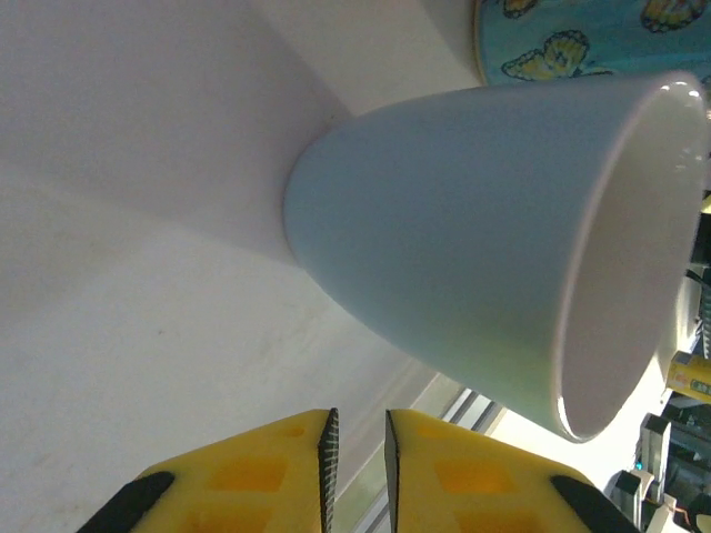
> What's the camera depth reading for the cup at pixel [467, 222]?
81 millimeters
> how far away is the spot at [654, 334] from the camera in this shot
126 millimeters
> what depth is the spot at [154, 370] at
135 millimeters
> How far is the cup at pixel [467, 222] to the spot at [154, 370]?
107 millimeters
> which is nearer, the spot at [137, 101] or the spot at [471, 420]
the spot at [137, 101]
